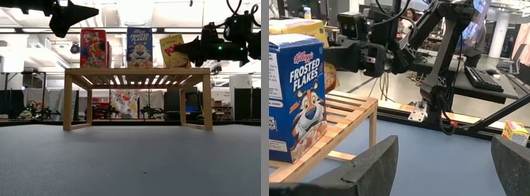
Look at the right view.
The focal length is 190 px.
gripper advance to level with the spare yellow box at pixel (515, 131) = 33 cm
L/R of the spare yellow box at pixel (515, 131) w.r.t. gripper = Right
